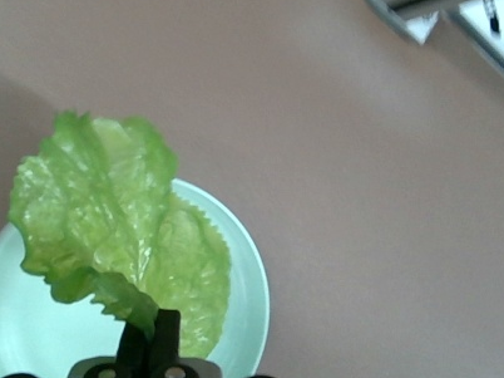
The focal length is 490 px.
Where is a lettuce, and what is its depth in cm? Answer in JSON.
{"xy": [108, 232], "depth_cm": 14.6}
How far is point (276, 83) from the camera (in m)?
0.359
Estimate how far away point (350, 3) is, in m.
0.371
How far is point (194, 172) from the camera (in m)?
0.344
